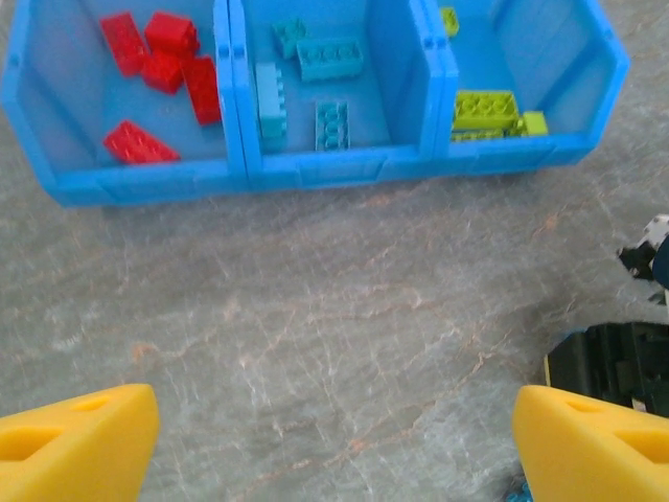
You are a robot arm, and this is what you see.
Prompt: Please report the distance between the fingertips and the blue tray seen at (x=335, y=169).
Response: Roughly 26.7 centimetres

